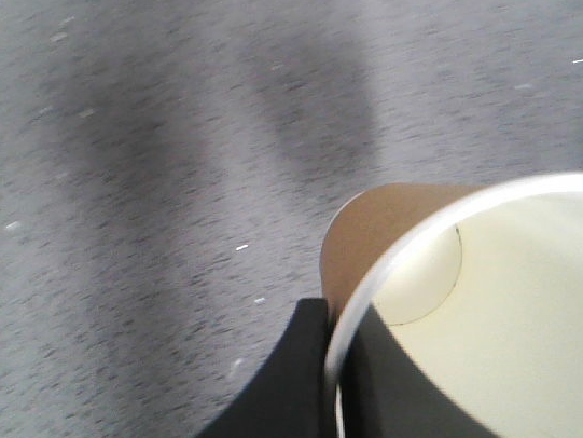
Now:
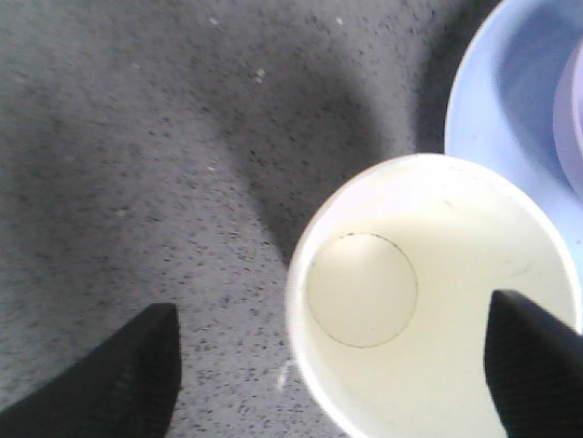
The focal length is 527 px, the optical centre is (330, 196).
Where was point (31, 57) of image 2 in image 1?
[285, 54]
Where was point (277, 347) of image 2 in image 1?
hidden
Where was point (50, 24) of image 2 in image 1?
[306, 30]
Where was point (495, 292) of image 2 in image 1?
on the gripper
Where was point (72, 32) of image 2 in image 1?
[322, 43]
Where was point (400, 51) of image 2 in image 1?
[579, 133]
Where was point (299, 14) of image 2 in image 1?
[505, 80]
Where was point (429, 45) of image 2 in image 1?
out of view
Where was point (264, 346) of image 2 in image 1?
hidden
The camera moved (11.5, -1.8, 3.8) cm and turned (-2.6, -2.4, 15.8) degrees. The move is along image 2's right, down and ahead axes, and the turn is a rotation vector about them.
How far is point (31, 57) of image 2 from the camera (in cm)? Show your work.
In image 1: (285, 54)
Lens distortion: small
With the camera's turn undone = (285, 54) rotated by (2.6, 2.4, -15.8) degrees = (266, 44)
Shift in x = 266 - 31 = 235 px
Pixels from centre = 266 - 330 = -64 px
Depth = (focal length * move right - pixels from centre * move ahead) / shift = (527 * 11.5 - (-64) * 3.8) / 235 = (6060.5 - (-243.2)) / 235 = 6303.7 / 235 = 26.8 cm
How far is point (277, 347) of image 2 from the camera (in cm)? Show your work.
In image 1: hidden, so can't triangulate
Depth by eye: about 26.6 cm
